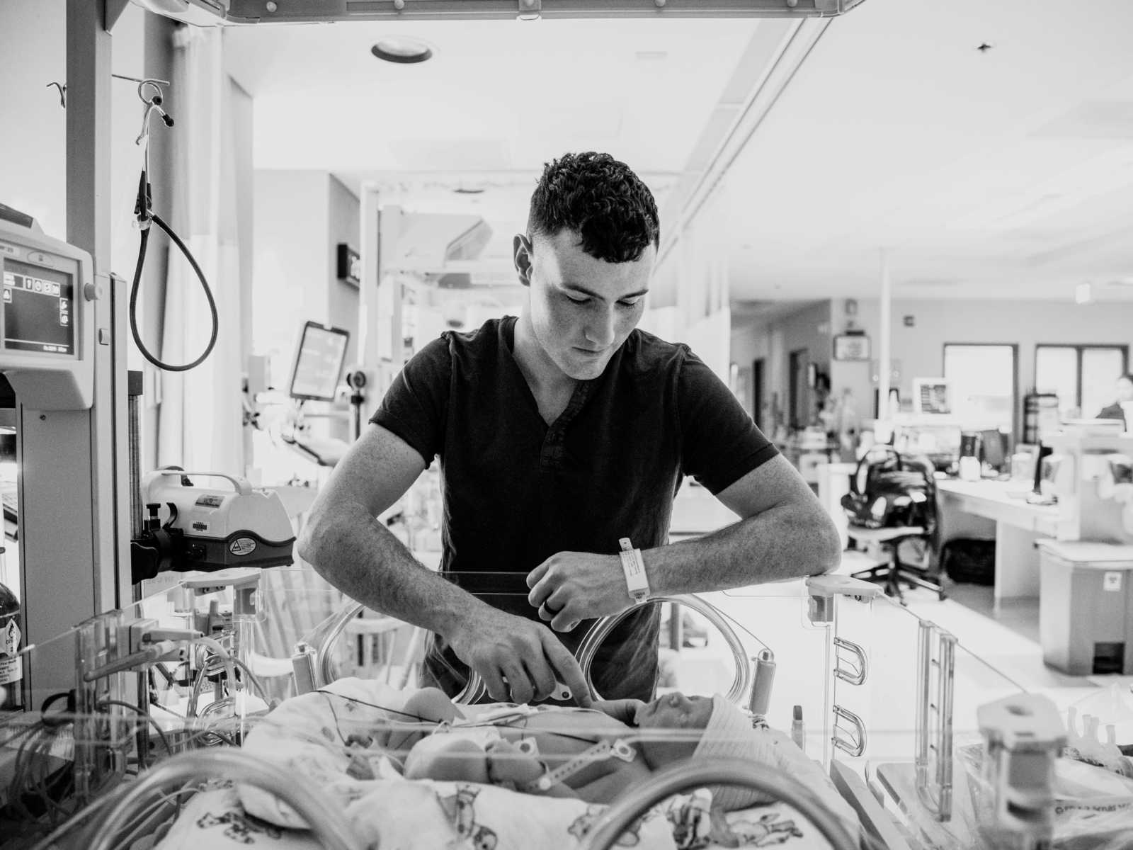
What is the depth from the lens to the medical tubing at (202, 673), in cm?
111.3
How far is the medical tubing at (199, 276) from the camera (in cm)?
142.8
